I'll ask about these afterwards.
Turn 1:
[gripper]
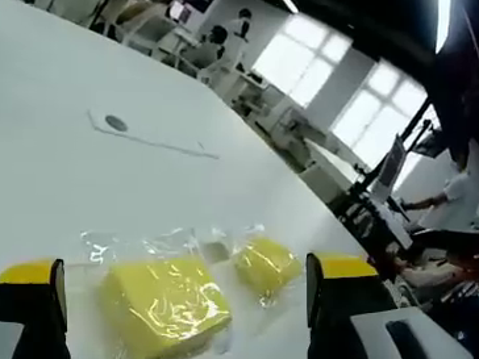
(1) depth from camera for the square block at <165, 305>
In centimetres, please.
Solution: 17.6 cm
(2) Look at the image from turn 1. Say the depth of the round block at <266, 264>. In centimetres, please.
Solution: 31.8 cm
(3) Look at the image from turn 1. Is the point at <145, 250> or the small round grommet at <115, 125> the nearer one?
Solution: the point at <145, 250>
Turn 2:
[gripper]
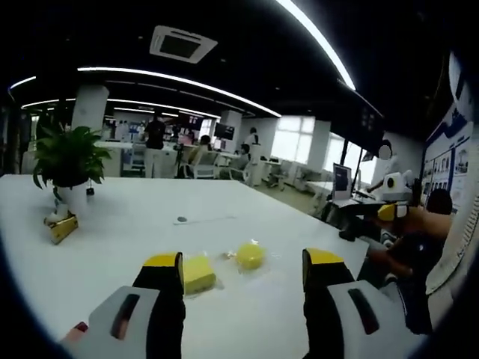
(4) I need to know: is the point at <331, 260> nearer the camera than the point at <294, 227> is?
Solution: yep
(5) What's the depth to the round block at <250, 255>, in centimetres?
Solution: 39.5 cm
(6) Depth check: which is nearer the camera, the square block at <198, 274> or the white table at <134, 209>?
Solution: the square block
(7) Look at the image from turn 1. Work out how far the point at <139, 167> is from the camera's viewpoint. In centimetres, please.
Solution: 36.0 cm
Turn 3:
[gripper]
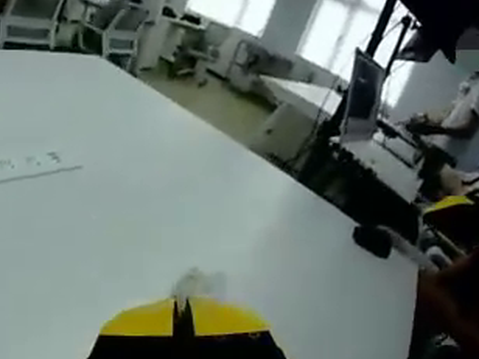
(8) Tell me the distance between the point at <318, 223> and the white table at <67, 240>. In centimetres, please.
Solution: 46.6 cm
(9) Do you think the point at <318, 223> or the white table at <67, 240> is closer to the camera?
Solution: the white table at <67, 240>
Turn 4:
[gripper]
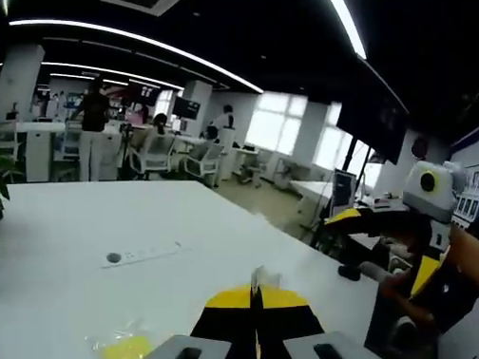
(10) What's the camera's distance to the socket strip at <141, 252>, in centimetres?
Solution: 48.6 cm
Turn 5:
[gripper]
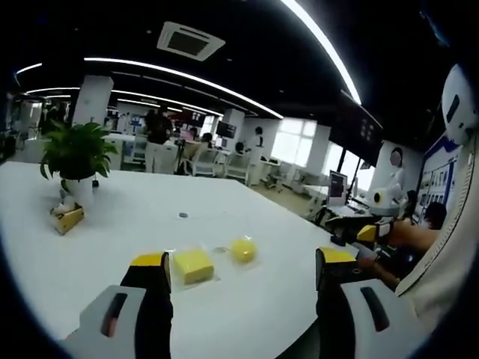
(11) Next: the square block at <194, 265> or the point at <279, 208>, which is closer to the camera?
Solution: the square block at <194, 265>
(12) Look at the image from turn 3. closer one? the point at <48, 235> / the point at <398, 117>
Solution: the point at <48, 235>
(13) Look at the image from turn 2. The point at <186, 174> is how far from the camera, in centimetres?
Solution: 292.5 cm
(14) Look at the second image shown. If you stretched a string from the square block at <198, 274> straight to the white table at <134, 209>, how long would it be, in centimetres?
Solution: 43.5 cm
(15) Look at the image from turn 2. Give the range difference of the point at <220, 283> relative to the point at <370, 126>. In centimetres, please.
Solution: -47.5 cm
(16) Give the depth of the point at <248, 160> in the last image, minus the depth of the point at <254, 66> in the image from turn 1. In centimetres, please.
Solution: -231.1 cm
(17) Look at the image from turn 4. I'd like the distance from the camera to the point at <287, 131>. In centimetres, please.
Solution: 534.7 cm
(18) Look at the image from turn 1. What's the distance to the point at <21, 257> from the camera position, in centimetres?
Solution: 15.3 cm
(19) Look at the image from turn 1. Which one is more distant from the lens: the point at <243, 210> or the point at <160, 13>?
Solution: the point at <160, 13>
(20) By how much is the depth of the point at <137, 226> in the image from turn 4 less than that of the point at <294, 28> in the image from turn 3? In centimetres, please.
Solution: 404.3 cm
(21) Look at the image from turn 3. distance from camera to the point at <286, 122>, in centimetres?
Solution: 270.6 cm
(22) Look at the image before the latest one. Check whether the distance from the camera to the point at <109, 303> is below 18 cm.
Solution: nope
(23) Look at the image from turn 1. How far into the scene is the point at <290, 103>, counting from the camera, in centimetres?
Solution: 515.2 cm
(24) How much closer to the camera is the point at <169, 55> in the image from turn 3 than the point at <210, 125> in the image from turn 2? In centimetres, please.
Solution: 159.8 cm
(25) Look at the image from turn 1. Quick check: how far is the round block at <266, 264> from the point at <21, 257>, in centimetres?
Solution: 25.2 cm
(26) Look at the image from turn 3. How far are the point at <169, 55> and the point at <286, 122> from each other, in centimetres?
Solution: 265.2 cm
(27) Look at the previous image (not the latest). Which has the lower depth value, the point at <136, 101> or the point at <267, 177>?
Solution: the point at <136, 101>
